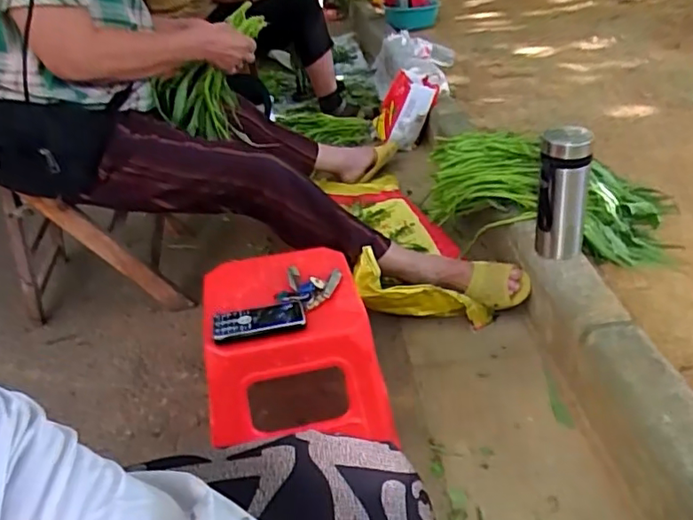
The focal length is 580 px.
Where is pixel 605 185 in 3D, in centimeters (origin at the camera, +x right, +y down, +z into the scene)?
(52.6, -15.0, 117.8)

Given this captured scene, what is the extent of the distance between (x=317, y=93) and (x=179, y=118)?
3.180ft

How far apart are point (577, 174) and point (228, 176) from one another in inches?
22.74

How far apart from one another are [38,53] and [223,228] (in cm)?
60.3

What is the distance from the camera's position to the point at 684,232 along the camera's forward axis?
1.176 m

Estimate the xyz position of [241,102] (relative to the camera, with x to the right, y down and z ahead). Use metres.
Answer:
(-0.245, -0.368, 1.356)

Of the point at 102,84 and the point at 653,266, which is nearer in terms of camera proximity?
the point at 102,84

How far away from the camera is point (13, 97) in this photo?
3.026 ft

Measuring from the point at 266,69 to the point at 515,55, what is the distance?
0.967 metres

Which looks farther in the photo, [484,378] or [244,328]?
[484,378]

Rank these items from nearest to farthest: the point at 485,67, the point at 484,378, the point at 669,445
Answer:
the point at 669,445
the point at 484,378
the point at 485,67

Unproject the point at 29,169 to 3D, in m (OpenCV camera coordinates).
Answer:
(-0.503, -0.144, 0.921)

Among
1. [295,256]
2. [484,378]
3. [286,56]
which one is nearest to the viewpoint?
[295,256]

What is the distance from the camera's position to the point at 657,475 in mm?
706

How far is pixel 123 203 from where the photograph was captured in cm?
102.5

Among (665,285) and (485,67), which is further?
(485,67)

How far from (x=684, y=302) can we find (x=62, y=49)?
1.112m

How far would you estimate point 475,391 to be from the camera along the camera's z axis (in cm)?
101.6

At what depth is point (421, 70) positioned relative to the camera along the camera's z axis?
2.075m

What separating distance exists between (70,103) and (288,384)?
1.890 feet

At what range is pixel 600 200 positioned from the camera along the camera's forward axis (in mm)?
1156

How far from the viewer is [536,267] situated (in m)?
1.058

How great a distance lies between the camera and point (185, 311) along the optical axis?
1.202m
